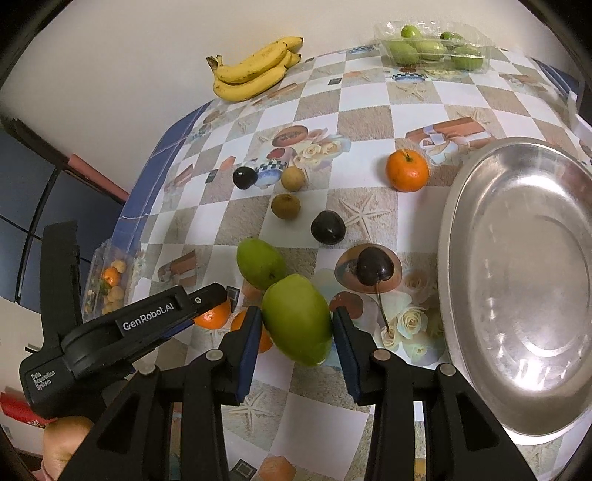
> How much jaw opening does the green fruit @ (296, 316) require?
3.5 centimetres
